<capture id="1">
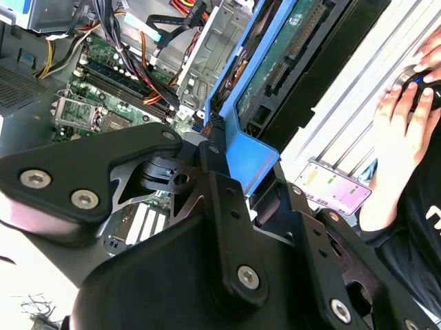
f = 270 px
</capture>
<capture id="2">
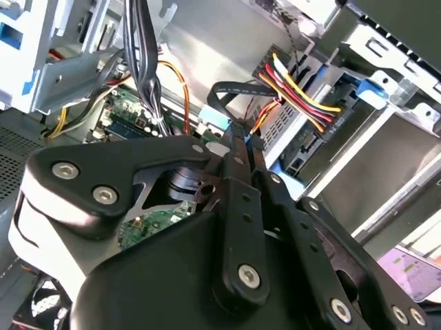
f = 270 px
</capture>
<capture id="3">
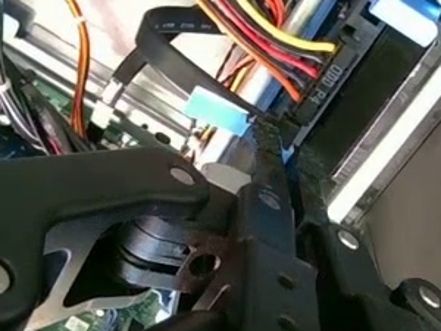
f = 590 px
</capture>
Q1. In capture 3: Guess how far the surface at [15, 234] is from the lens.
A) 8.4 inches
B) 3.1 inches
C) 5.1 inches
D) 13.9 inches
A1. B) 3.1 inches

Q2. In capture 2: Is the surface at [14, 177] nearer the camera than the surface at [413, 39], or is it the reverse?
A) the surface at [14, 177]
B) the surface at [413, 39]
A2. B) the surface at [413, 39]

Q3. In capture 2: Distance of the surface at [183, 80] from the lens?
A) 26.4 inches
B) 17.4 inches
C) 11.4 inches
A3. C) 11.4 inches

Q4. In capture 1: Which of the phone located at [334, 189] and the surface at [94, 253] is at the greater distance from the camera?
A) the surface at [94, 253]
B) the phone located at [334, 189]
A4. B) the phone located at [334, 189]

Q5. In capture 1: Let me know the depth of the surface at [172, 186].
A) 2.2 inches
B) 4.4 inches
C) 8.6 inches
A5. B) 4.4 inches

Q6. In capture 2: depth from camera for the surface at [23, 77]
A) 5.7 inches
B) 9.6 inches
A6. A) 5.7 inches

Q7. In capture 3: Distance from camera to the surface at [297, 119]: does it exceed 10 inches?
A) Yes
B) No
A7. B) No

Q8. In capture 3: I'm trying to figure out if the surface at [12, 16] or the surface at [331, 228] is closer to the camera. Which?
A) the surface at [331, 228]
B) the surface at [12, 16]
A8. A) the surface at [331, 228]

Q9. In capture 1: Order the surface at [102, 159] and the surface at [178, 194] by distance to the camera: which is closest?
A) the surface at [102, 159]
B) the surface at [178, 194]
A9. A) the surface at [102, 159]

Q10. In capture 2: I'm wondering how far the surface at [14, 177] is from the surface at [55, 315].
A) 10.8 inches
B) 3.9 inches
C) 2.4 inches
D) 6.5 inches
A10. D) 6.5 inches

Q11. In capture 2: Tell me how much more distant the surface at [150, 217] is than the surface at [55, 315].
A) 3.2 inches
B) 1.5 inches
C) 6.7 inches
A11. A) 3.2 inches

